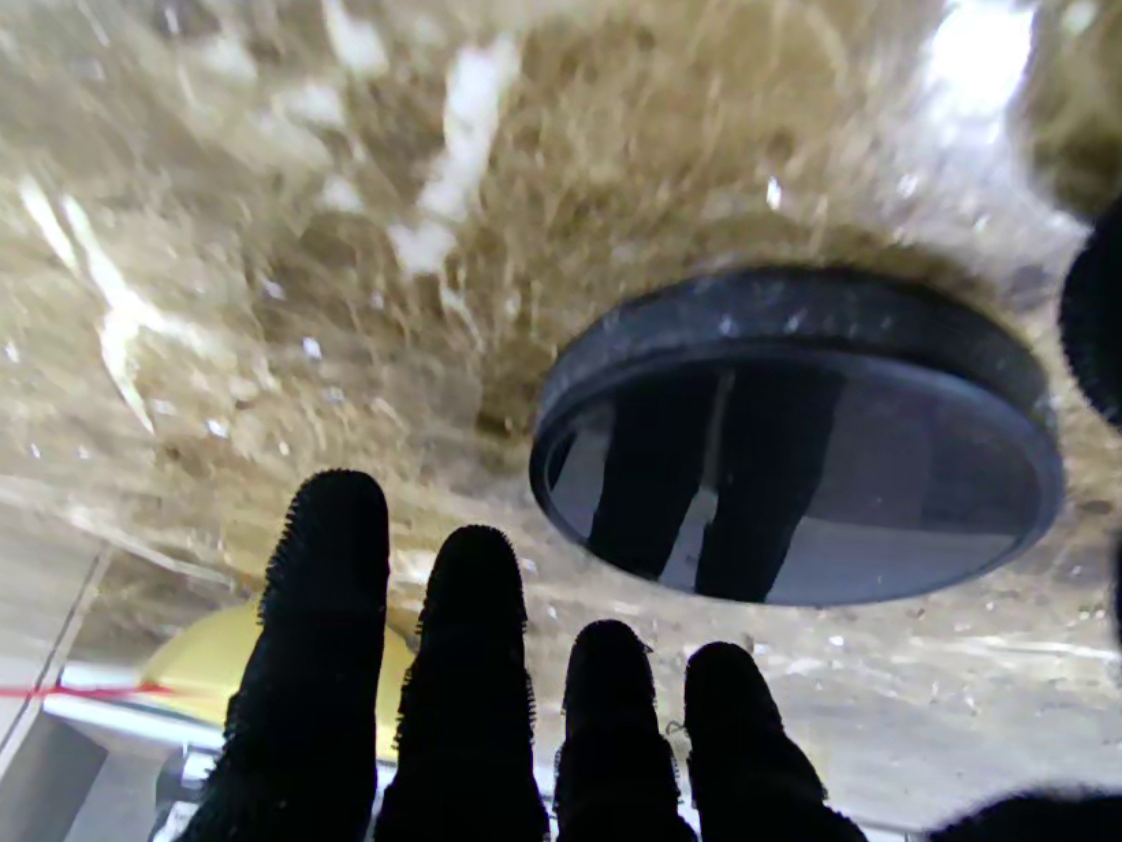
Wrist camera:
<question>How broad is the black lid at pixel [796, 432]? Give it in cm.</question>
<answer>7.9 cm</answer>
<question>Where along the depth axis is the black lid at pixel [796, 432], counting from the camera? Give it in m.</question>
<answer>0.109 m</answer>
